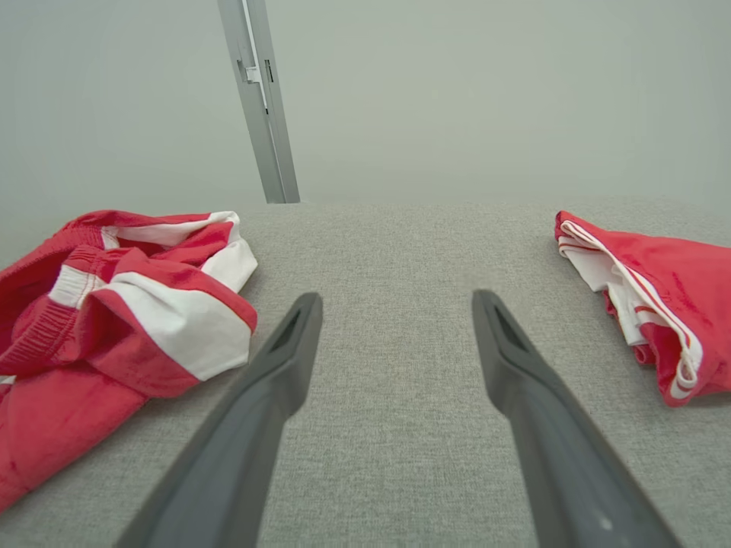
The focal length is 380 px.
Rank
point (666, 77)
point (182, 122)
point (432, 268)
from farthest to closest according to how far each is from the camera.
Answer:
point (182, 122), point (666, 77), point (432, 268)

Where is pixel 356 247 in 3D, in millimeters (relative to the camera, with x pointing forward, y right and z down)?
(344, -8, -24)

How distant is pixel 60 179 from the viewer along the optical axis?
0.814 meters

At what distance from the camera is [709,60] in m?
0.557

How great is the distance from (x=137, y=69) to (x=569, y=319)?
2.631 feet

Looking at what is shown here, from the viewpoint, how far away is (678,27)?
54.1 centimetres

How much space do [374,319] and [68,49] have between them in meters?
0.802

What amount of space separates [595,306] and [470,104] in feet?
1.644

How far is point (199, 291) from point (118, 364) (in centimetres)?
5.3

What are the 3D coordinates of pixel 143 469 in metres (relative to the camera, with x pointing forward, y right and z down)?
(0.190, -0.112, 0.098)

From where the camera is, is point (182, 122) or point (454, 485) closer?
point (454, 485)

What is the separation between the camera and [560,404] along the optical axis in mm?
69

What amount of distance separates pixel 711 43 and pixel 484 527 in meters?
0.793

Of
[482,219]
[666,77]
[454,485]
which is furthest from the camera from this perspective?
[666,77]

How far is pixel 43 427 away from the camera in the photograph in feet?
0.603

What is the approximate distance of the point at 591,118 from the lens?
0.629m

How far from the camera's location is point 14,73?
69.7 cm

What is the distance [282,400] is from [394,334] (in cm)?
17.2

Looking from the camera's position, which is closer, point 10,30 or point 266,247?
point 266,247

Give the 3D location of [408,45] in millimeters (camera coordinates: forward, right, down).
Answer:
(605, 70, -375)

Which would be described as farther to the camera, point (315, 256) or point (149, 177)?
point (149, 177)

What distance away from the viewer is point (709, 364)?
0.559ft

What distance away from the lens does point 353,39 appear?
610 mm
